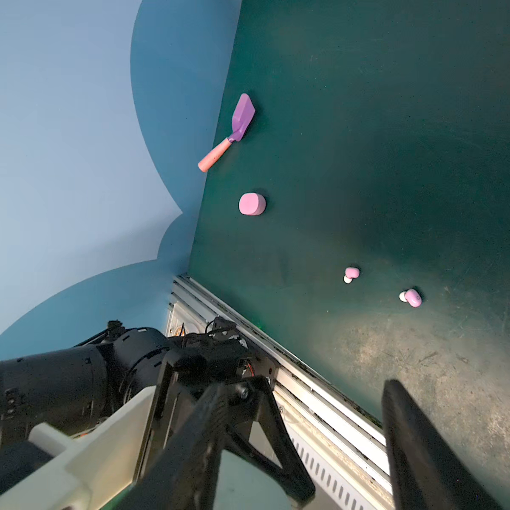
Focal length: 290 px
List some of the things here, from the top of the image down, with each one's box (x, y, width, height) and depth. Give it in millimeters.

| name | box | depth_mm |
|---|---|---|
| purple trowel | [198, 94, 57, 78] | 616 |
| pink earbud | [399, 289, 23, 18] | 371 |

